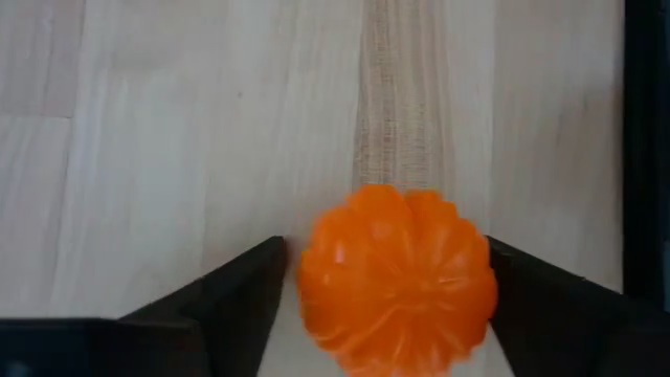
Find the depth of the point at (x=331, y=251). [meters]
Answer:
0.076 m.
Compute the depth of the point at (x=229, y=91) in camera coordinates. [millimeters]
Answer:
That's 109 mm.
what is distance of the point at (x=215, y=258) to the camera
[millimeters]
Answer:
Maybe 105 mm.
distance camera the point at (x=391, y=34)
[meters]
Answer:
0.114 m or so.
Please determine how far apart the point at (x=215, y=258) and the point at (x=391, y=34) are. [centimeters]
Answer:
9.3 cm
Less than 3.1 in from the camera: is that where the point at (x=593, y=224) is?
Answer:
No.
